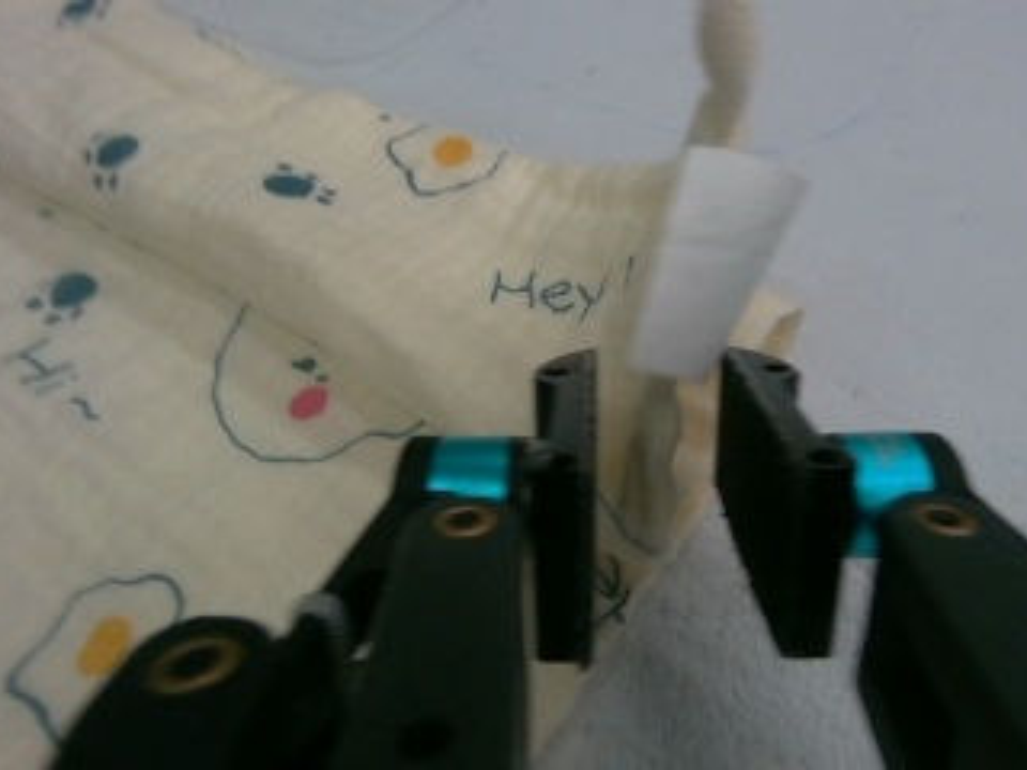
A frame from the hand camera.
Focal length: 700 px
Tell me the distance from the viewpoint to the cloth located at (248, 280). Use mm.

Roughly 154 millimetres.

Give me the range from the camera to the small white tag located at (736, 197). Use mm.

Somewhere near 104 millimetres.

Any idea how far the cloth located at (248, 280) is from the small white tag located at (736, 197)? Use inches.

About 4 inches apart.

